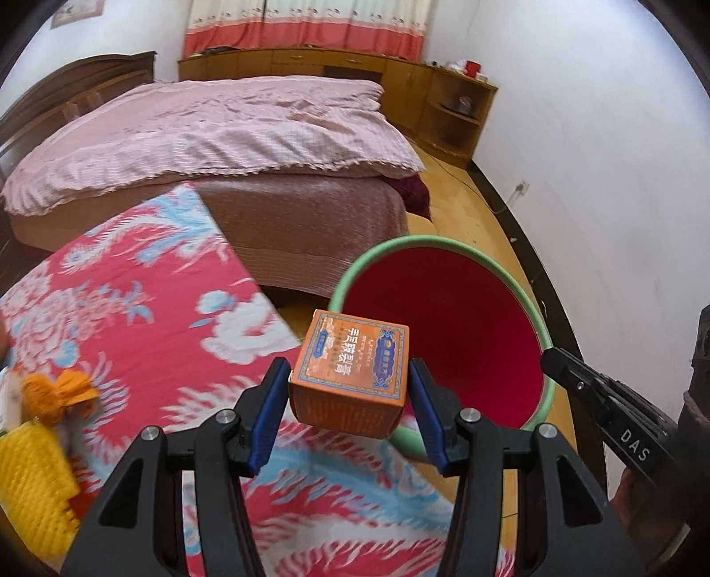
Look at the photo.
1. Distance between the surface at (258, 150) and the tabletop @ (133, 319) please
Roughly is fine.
approximately 50 cm
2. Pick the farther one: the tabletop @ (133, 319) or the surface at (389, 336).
the tabletop @ (133, 319)
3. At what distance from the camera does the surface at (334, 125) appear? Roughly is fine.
approximately 56 cm
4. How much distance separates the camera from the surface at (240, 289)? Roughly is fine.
approximately 21 cm
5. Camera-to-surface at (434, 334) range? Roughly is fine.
approximately 40 cm
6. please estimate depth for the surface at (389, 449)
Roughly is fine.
approximately 14 cm
